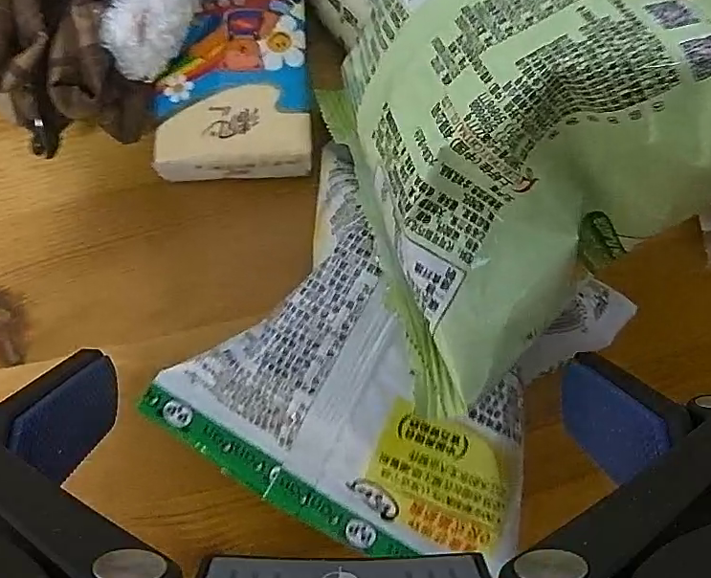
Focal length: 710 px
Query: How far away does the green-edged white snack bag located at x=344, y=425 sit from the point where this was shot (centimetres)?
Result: 17.5 cm.
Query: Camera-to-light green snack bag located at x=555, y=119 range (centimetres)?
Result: 12.7 cm.
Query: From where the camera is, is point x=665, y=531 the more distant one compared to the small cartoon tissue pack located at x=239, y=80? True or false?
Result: False.
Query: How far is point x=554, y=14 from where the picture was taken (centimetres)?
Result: 12.7 cm.
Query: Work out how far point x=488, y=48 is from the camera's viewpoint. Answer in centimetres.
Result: 13.2 cm.
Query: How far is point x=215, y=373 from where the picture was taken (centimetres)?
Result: 18.3 cm.
